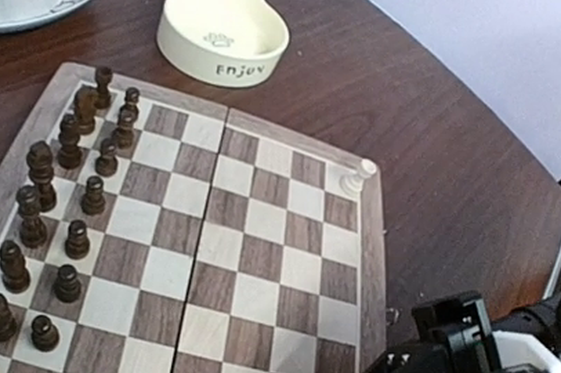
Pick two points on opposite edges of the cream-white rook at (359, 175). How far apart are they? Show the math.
Physical span ≈ 3.2 cm
Endpoints: (344, 191), (372, 163)
Span in the image = √((372 - 344)² + (191 - 163)²) = 40 px
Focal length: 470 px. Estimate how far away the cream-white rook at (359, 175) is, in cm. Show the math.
Depth = focal length · physical span / span in the image = 470 · 3.2 / 40 = 37.6 cm
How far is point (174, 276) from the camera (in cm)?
28.2
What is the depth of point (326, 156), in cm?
38.2
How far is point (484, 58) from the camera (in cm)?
63.0
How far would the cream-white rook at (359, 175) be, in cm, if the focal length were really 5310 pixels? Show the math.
Depth = focal length · physical span / span in the image = 5310 · 3.2 / 40 = 424.8 cm
